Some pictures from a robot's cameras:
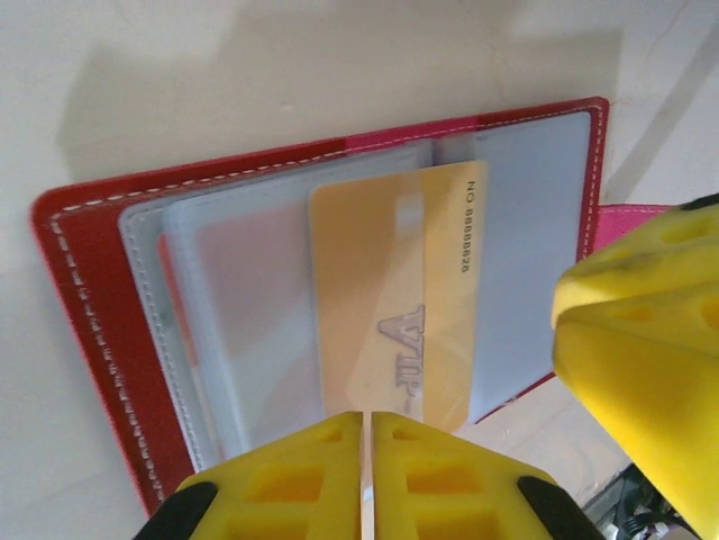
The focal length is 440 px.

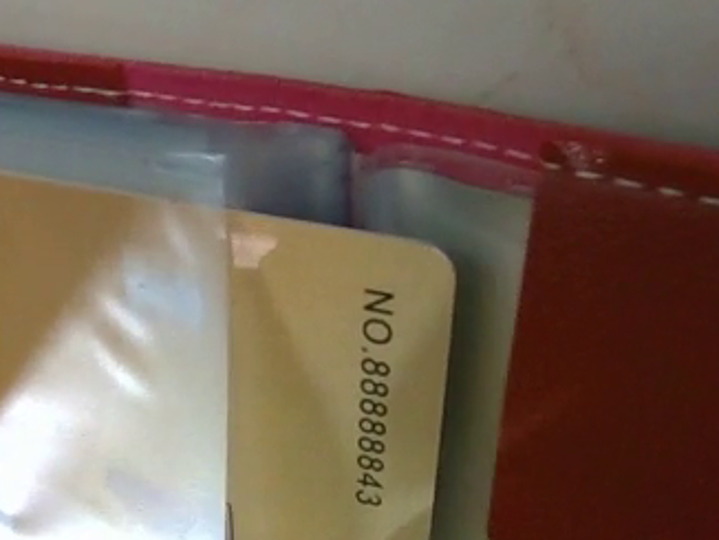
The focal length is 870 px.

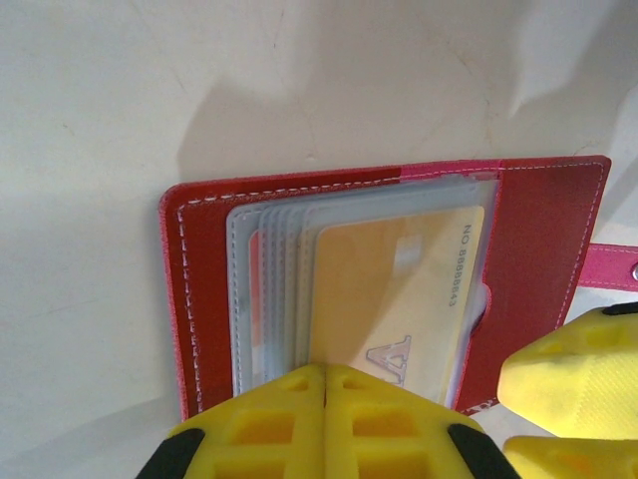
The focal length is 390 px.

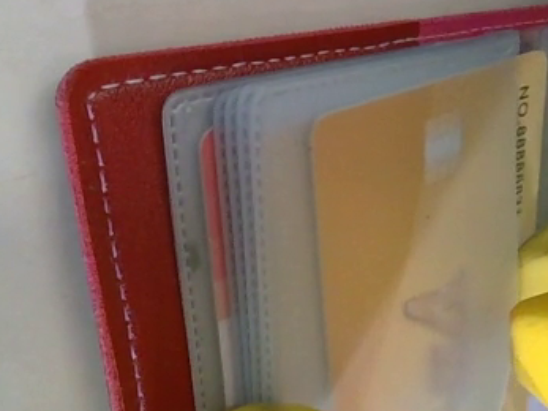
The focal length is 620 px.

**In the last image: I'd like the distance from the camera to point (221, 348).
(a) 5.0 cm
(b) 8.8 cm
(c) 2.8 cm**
b

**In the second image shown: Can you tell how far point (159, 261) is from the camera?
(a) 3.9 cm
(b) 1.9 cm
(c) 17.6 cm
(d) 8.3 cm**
d

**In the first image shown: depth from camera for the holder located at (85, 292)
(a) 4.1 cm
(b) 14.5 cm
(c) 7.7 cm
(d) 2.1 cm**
c

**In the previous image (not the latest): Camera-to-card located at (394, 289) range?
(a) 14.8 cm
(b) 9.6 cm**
b

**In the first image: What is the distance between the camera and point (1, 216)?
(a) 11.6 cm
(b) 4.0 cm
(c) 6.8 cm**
c

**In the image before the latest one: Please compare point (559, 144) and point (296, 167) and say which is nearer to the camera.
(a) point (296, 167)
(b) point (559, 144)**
a

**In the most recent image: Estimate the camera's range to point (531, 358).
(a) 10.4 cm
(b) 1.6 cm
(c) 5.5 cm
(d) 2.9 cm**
a

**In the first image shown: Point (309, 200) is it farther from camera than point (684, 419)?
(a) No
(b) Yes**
b

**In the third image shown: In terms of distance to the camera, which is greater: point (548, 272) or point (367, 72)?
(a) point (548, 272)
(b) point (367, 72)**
a

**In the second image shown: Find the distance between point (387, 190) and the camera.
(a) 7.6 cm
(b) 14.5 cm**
a

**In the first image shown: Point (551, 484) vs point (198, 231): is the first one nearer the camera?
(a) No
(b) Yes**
b

